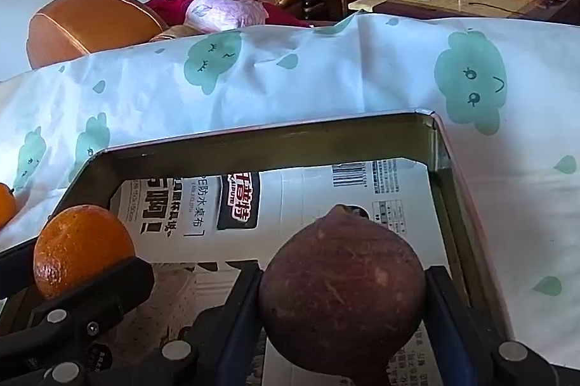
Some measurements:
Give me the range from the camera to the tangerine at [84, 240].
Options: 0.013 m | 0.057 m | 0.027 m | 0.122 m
0.122 m
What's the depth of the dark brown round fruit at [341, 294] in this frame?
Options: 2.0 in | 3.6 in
3.6 in
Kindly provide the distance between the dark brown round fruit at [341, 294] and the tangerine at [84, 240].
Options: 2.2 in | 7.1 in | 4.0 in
4.0 in
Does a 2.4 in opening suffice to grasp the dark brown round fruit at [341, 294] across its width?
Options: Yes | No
Yes
